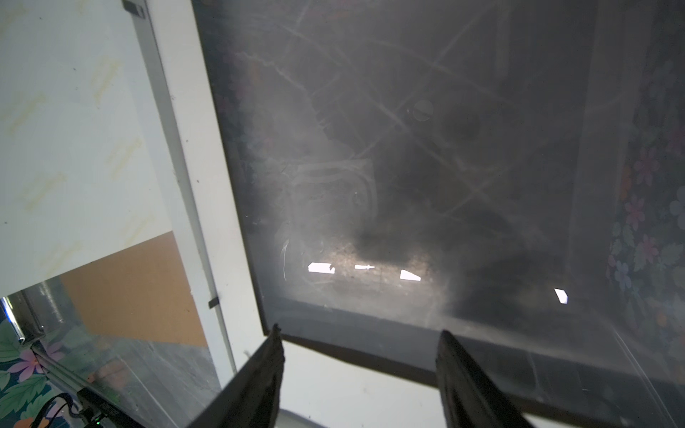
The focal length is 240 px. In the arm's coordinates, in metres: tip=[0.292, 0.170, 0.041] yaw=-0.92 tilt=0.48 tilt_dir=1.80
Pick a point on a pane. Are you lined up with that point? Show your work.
Pane: pixel (407, 148)
Going straight down, the gripper lands at: (378, 300)
Gap right in the picture ≈ 0.011 m
Gap up in the picture ≈ 0.069 m
Picture right, in the arm's axes = (cos(yaw), sin(yaw)) = (cos(-0.92), sin(-0.92)) = (0.606, -0.796)
Picture up, in the arm's axes = (-sin(yaw), cos(yaw)) = (0.796, 0.606)
Move = gap right × picture right + gap up × picture up = 0.011 × (0.606, -0.796) + 0.069 × (0.796, 0.606) = (0.062, 0.033) m
Target = tip + move = (0.292, 0.170) + (0.062, 0.033) = (0.354, 0.203) m
Distance to move = √(0.062² + 0.033²) = 0.070 m
Lined up (within 0.02 m)? 0.070 ≥ 0.02, so no
